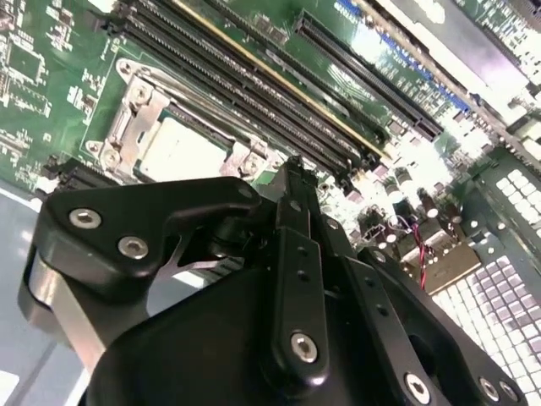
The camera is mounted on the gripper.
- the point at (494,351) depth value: 15.8 cm.
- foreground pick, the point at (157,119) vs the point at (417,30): The point at (417,30).
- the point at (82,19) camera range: 15.6 cm.
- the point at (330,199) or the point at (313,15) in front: The point at (313,15).
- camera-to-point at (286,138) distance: 18.1 cm.
